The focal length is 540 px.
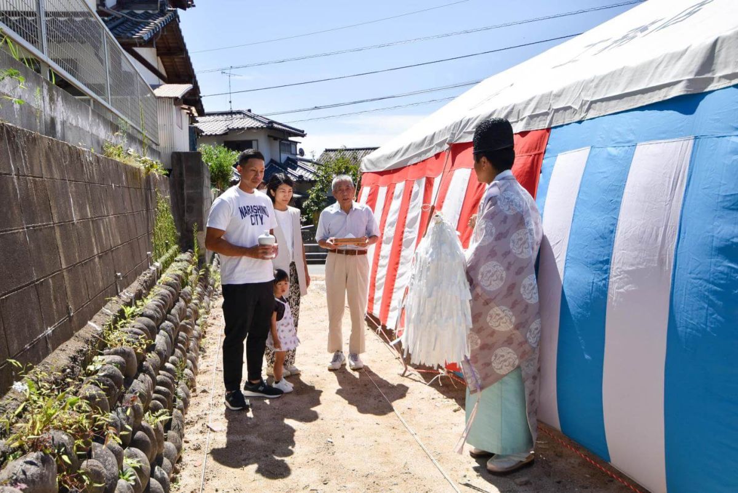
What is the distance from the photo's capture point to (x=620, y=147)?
109 inches

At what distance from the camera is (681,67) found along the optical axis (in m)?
2.42

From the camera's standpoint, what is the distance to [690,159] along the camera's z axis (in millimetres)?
2324

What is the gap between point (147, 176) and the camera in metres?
5.30

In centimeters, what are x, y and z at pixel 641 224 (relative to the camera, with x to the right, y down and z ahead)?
(127, -10, 251)

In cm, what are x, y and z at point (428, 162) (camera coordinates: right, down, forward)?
(62, -87, 560)

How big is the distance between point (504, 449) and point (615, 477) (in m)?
0.59

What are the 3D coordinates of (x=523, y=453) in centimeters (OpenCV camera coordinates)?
(87, 117, 304)

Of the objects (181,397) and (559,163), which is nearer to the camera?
(559,163)

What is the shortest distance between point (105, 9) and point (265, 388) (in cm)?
920

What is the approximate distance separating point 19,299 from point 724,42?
289 cm

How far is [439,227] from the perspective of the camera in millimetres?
3070

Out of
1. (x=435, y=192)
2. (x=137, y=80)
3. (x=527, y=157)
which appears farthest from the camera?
(x=137, y=80)

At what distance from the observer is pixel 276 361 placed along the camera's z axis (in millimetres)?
4512

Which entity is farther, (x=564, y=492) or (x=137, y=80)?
(x=137, y=80)

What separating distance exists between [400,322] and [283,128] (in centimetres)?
2554

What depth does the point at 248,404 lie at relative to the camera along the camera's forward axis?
165 inches

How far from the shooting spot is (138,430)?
266 cm

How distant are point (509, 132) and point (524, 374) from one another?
1375mm

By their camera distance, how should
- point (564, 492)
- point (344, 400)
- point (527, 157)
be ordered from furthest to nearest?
point (344, 400) > point (527, 157) > point (564, 492)

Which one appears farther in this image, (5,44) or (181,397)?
(181,397)

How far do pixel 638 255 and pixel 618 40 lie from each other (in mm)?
1758

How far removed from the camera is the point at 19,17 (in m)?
2.71
